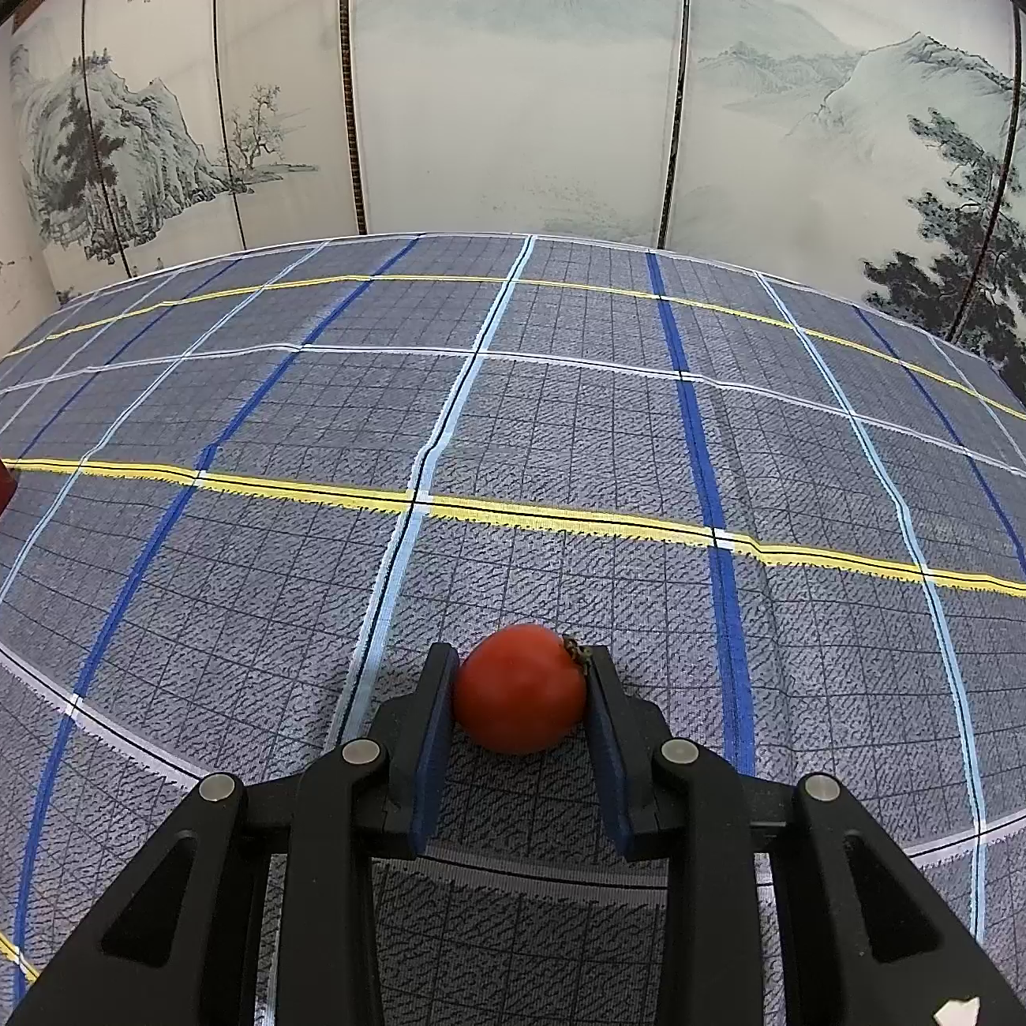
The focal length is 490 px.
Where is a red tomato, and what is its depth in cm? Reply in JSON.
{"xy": [518, 689], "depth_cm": 9.8}
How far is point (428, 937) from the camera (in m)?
0.082
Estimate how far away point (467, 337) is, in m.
0.244
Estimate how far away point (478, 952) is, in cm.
8.0
